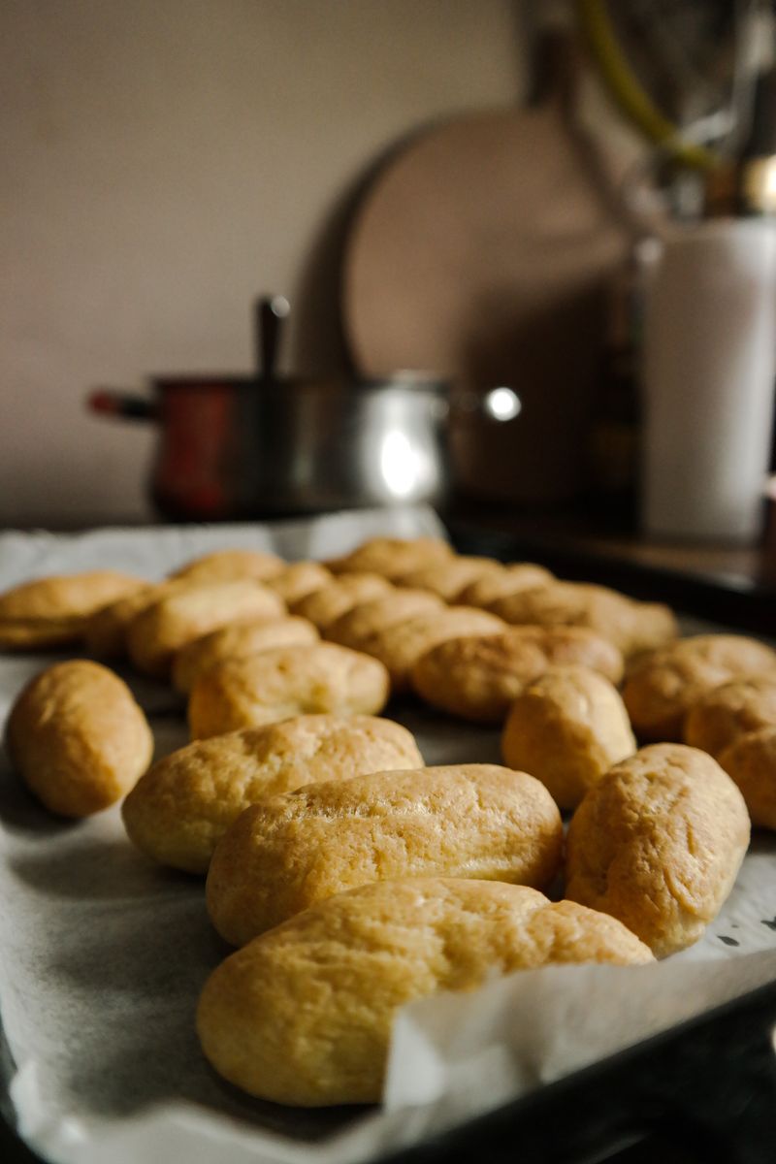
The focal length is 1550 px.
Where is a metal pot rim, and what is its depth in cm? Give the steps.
Position in the image: (301, 383)
Endpoints: (151, 383), (451, 385)
Size in the image = sqrt((451 - 151)**2 + (385 - 383)**2) = 300 px
True size ~ 19.8 cm
Depth = focal length * true size / size in the image = 1550 * 19.8 / 300 = 102.3 cm
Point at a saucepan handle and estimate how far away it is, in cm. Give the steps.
Position in the image: (122, 404)
Endpoints: (87, 398), (158, 411)
Size in the image = sqrt((158 - 87)**2 + (411 - 398)**2) = 72 px
True size ~ 4.8 cm
Depth = focal length * true size / size in the image = 1550 * 4.8 / 72 = 103.3 cm
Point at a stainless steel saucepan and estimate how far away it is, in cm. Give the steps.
Position in the image: (296, 440)
Endpoints: (93, 408), (515, 412)
Size in the image = sqrt((515 - 93)**2 + (412 - 408)**2) = 422 px
True size ~ 28.2 cm
Depth = focal length * true size / size in the image = 1550 * 28.2 / 422 = 103.6 cm
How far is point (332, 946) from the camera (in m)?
0.57
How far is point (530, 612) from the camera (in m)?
0.87
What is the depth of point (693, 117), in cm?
134.9
